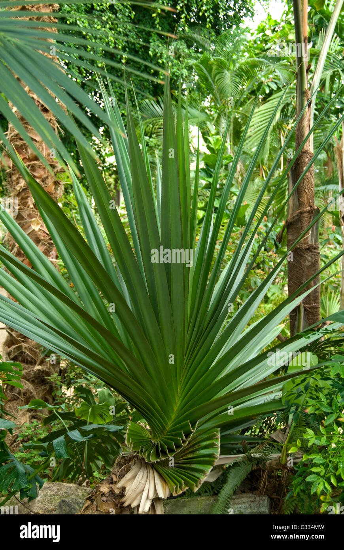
Who's farther from the camera here, the rock at [208, 503] or the surface at [176, 395]?

rock at [208, 503]

camera to the surface at [175, 389] longer than camera to the surface at [269, 463]? Answer yes or no.

no

What's the 3D distance the fern at [231, 485] to the rock at [208, 503]? (Unit: metres)

0.17

distance from the surface at [176, 395] to the surface at [175, 389]? (Unit: metres)

0.03

How far is the surface at [227, 436] located from the surface at [269, 463]? (Unit: metres)

0.30

Tell me the distance from the camera to the fern at [231, 485]. (Unit: metres)

2.27

Estimate the camera's range to the surface at [227, 436]. (Unit: metres)

2.17

